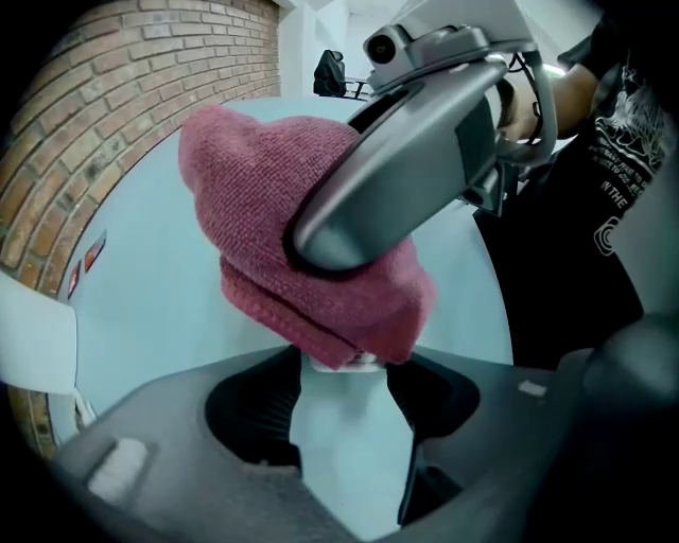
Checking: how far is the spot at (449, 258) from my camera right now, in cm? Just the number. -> 15.9
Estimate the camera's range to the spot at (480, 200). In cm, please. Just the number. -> 10.0
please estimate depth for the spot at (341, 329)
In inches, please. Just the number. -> 2.8
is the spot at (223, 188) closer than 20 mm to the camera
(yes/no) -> no
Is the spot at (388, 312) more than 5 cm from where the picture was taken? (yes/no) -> yes
